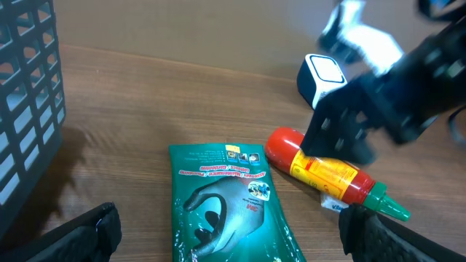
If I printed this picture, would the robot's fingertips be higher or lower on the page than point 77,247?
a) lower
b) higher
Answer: b
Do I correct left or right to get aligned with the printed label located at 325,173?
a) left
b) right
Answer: b
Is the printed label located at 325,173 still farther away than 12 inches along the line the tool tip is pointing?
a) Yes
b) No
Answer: b
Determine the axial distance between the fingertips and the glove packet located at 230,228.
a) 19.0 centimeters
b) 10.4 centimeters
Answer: b
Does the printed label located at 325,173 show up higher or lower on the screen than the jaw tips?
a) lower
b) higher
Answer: b
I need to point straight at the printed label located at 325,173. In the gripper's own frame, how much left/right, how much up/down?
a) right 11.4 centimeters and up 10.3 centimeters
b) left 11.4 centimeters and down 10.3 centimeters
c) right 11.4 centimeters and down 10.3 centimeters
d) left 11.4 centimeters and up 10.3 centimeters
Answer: c
